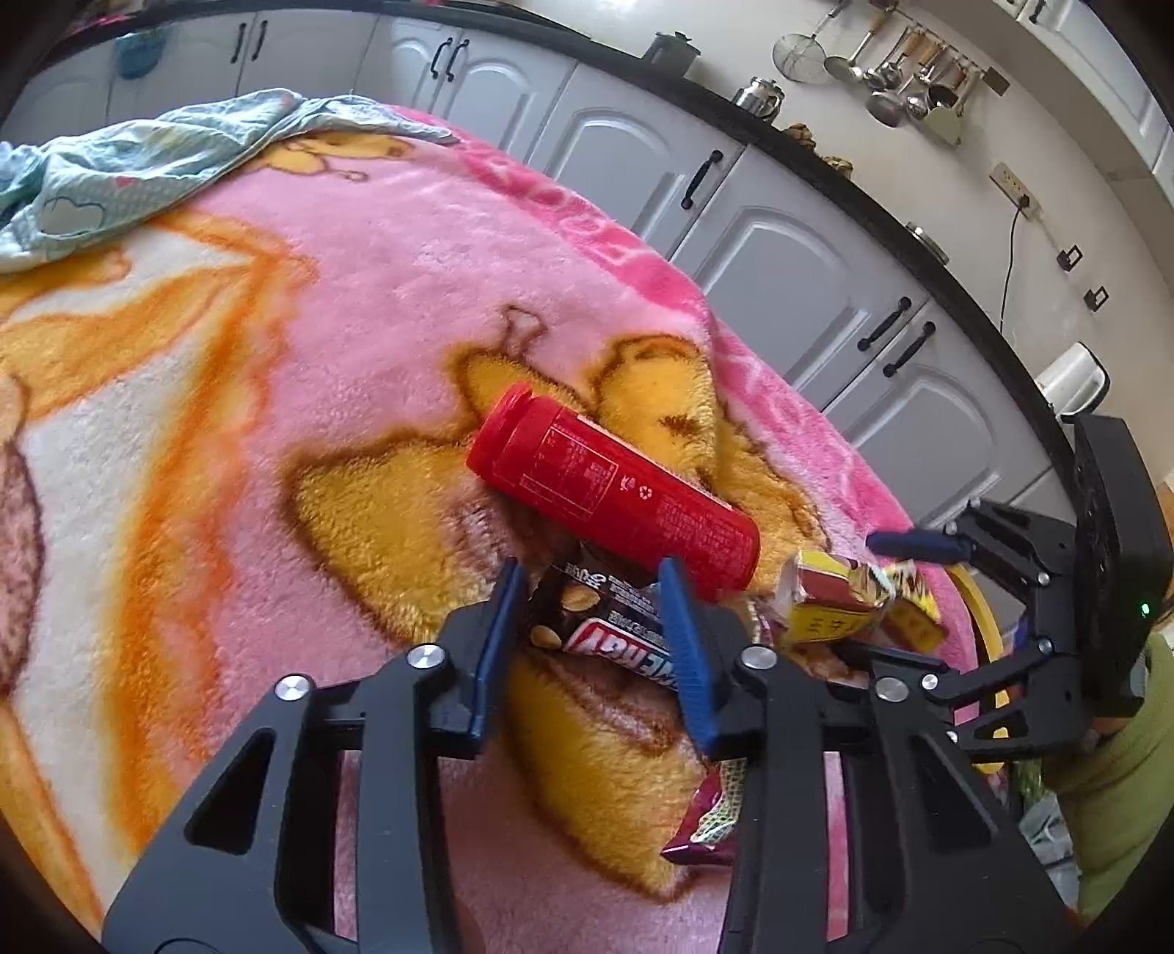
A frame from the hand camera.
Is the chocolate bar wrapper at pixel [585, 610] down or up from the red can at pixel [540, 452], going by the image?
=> Down.
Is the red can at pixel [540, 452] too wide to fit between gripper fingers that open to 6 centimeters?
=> No.
